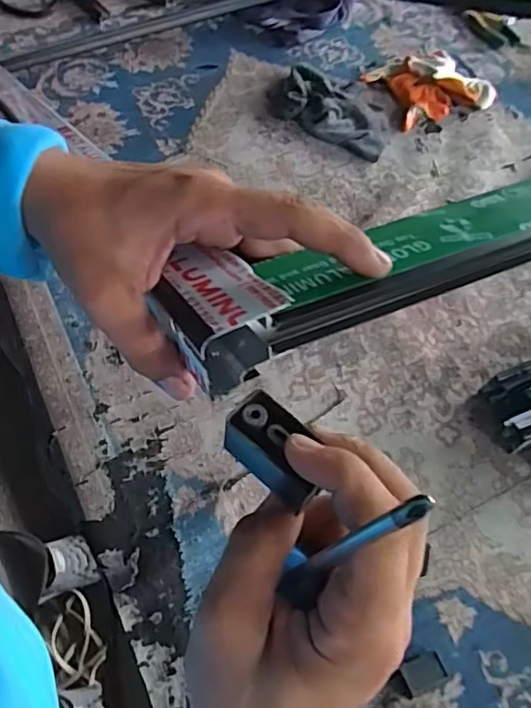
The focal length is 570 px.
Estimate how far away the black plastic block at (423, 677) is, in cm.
53.2
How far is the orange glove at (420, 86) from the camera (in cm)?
96.9
